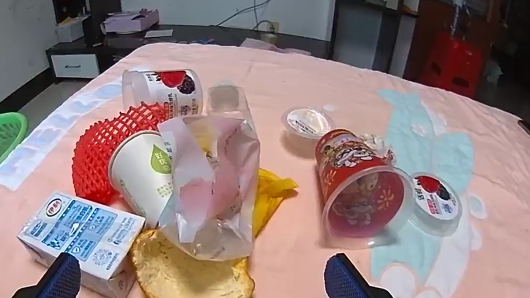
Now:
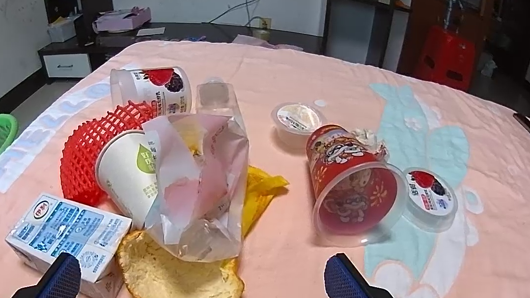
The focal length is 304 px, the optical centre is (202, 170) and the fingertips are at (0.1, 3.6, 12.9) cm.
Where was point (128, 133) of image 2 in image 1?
[141, 133]
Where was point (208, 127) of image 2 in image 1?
[222, 129]
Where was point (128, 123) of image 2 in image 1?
[141, 124]
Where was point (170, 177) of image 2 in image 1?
[185, 178]
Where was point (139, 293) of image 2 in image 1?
[152, 291]
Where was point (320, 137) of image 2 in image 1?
[329, 142]
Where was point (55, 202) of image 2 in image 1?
[68, 201]
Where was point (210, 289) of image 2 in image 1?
[221, 288]
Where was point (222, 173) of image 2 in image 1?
[234, 175]
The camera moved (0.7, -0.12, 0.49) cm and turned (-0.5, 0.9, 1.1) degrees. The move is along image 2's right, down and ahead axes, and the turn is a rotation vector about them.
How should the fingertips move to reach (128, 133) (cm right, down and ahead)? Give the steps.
Same point in image 1: (141, 133)
Lens distortion: small
With the camera's turn undone = (141, 133) rotated by (0.5, -0.9, -1.1) degrees = (135, 131)
Disparity in x = 135 − 128 = 7 px, too small to triangulate
Depth by eye ≈ 27.1 cm
Right of the camera ≈ -6.8 cm
Down from the camera ≈ -3.4 cm
From the fingertips = (right, down, depth) − fingertips = (-6.8, -3.4, 27.1) − (0.1, 3.6, 12.9) = (-6.9, -7.0, 14.2) cm
Between the fingers? no
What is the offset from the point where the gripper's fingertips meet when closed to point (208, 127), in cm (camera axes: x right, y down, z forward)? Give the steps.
Same point in image 1: (222, 129)
Lens distortion: small
With the camera's turn undone = (222, 129) rotated by (0.5, -0.9, -1.1) degrees = (216, 126)
Disparity in x = 216 − 208 = 8 px, too small to triangulate
Depth by eye ≈ 24.8 cm
Right of the camera = (x − centre x) × depth / focal length = (208 − 202) × 24.8 / 304 = 0.5 cm
Down from the camera = (y − centre y) × depth / focal length = (127 − 170) × 24.8 / 304 = -3.5 cm
From the fingertips = (right, down, depth) − fingertips = (0.5, -3.5, 24.8) − (0.1, 3.6, 12.9) = (0.4, -7.1, 11.9) cm
Between the fingers? no
